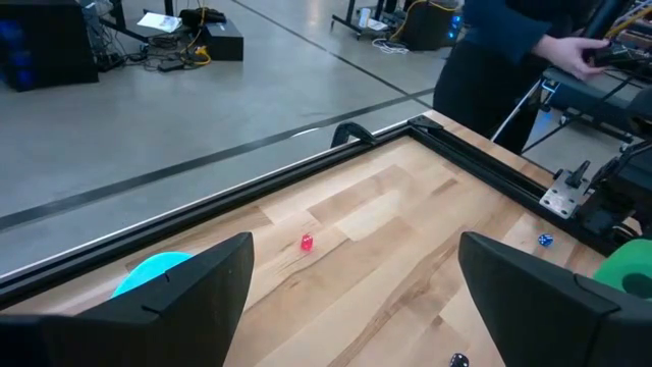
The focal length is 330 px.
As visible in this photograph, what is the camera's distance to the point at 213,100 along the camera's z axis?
93.49 inches

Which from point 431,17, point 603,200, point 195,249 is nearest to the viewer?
point 195,249

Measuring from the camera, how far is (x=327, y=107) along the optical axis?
8.607 ft

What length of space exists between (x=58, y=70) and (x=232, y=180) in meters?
1.46

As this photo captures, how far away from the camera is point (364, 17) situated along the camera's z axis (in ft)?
14.29

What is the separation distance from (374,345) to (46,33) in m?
2.61

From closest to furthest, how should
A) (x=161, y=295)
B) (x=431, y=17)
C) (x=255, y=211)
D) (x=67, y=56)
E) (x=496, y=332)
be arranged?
1. (x=161, y=295)
2. (x=496, y=332)
3. (x=255, y=211)
4. (x=67, y=56)
5. (x=431, y=17)

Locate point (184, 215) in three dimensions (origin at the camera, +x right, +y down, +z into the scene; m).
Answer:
(-0.179, 0.036, 0.409)

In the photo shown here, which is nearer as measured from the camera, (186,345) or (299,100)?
(186,345)

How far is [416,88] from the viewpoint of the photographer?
330.9 cm

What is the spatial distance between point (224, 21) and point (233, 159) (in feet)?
6.47

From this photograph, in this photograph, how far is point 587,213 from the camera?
532 millimetres

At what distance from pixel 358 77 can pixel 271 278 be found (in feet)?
10.14

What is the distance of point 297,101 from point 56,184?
163.5 cm

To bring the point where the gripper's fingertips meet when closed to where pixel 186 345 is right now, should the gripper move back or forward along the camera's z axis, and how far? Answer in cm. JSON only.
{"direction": "back", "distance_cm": 4.3}

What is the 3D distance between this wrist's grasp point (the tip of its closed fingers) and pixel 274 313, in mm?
273

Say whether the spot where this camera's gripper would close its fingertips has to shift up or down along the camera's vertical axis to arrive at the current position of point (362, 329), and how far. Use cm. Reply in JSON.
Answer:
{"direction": "down", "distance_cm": 13.4}

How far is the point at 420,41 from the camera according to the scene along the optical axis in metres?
4.25

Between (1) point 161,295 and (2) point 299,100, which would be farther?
(2) point 299,100

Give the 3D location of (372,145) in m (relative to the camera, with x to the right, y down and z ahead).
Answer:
(0.082, -0.078, 0.629)

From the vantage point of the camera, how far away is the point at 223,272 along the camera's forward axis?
0.08 meters

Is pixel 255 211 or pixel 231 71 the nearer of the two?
pixel 255 211

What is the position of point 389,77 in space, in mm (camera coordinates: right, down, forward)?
(620, -1111, 3375)

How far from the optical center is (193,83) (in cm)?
251.6

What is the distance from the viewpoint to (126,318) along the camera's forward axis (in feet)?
0.18

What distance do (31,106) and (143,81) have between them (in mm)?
686

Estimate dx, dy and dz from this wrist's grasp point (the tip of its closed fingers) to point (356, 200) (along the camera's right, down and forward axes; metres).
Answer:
(0.032, 0.002, 0.405)
